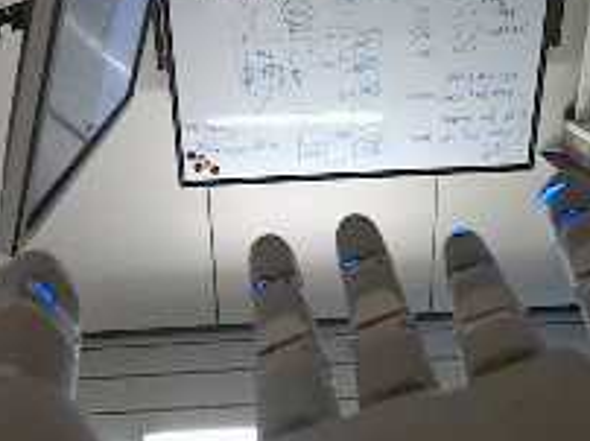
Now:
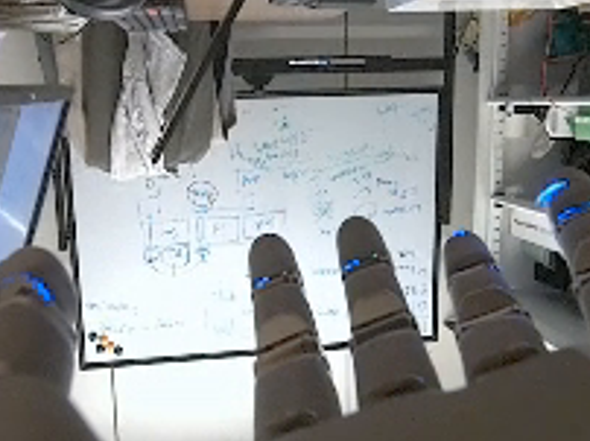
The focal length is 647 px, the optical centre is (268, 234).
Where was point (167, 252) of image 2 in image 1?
[261, 74]
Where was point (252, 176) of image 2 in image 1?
out of view
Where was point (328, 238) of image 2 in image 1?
[426, 59]
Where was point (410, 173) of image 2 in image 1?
out of view
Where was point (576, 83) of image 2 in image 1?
out of view
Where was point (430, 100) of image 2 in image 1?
out of view
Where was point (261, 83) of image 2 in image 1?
out of view
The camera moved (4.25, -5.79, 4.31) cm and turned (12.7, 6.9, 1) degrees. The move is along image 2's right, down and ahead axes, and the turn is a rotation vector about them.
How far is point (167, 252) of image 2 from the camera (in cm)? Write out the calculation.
Match in image 1: (261, 74)
Lens distortion: small, but non-square pixels can throw off triangulation
Depth ~ 204.3 cm
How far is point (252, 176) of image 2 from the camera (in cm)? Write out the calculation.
Match in image 1: out of view, so can't triangulate
Depth ~ 202.3 cm
